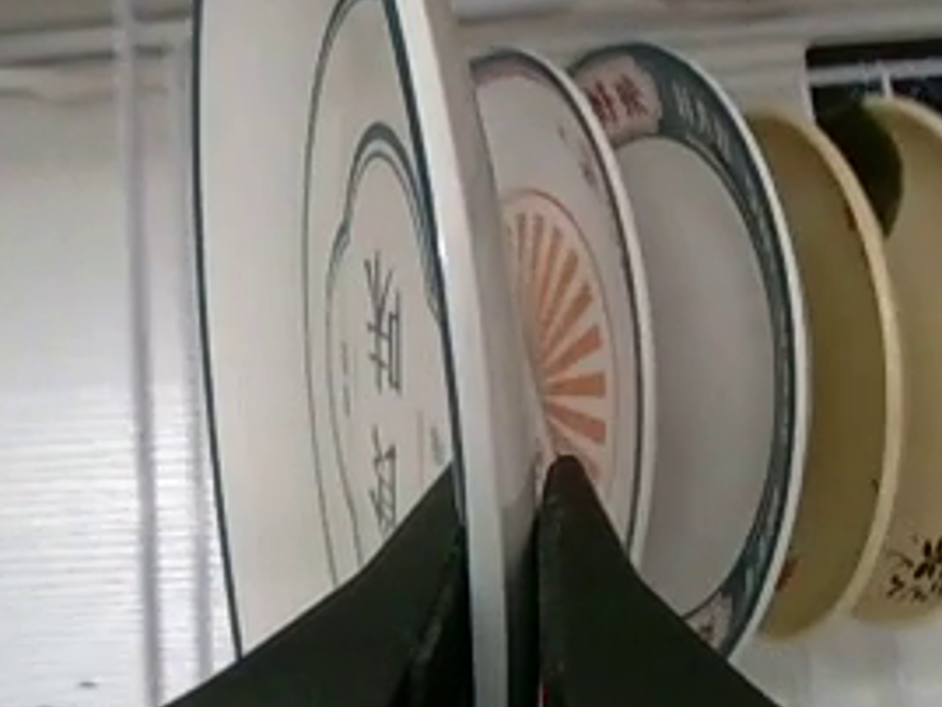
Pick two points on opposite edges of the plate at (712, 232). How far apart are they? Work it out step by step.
Real span ≈ 14.5 cm
Opposite edges: (668, 49), (747, 632)
Span in the image = sqrt((747 - 668)^2 + (632 - 49)^2) = 588 px
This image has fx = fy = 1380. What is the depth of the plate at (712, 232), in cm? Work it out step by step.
Distance from the camera = focal length * real span / span in the image = 1380 * 14.5 / 588 = 34.0 cm
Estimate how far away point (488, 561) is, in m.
0.114
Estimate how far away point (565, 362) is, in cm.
35.9
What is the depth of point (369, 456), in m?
0.204
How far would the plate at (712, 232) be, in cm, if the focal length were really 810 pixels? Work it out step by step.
Distance from the camera = focal length * real span / span in the image = 810 * 14.5 / 588 = 20.0 cm
